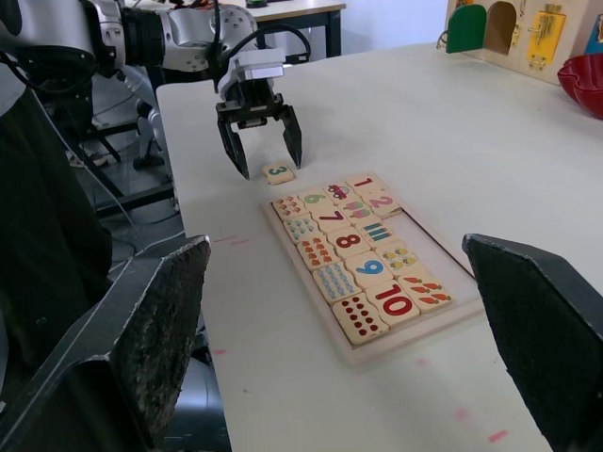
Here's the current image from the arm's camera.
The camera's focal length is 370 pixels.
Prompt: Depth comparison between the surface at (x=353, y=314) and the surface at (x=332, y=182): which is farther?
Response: surface at (x=332, y=182)

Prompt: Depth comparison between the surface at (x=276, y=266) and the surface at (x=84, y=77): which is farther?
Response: surface at (x=84, y=77)

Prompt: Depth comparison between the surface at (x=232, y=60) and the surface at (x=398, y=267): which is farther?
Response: surface at (x=232, y=60)

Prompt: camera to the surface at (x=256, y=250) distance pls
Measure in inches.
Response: 12.9

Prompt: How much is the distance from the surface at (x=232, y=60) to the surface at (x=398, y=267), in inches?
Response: 10.7

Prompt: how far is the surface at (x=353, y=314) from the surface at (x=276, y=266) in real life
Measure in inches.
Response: 3.2

